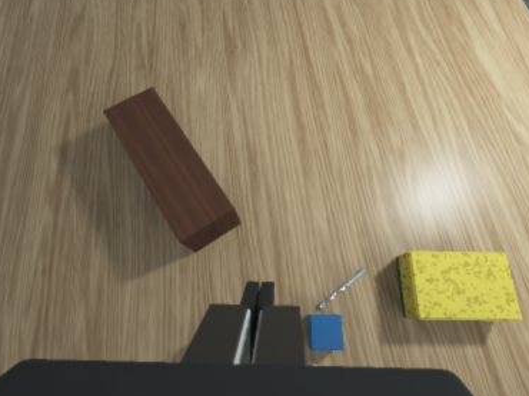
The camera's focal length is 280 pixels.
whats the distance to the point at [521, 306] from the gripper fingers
0.287 metres

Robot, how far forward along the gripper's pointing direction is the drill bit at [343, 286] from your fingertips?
0.137 metres

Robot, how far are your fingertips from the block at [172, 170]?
0.180 metres

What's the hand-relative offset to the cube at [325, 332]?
Right 0.045 metres; down 0.080 metres; forward 0.098 metres

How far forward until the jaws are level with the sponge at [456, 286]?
0.115 metres

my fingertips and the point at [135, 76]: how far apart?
0.362 metres

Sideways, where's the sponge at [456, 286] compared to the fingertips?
Right 0.162 metres

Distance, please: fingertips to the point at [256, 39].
0.377 metres

